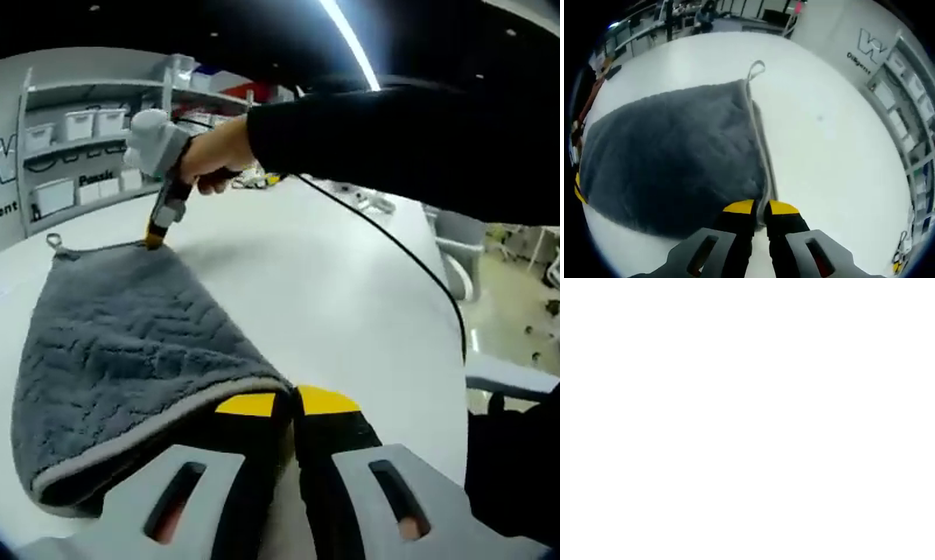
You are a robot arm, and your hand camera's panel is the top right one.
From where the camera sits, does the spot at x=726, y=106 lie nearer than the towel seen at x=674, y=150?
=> No.
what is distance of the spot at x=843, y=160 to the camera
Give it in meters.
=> 0.181 meters.
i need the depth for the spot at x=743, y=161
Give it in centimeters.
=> 12.2 centimeters.
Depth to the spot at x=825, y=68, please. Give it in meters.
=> 0.453 meters.
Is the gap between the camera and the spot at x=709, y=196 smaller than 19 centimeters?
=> Yes.
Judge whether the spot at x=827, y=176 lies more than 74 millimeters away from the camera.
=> Yes.
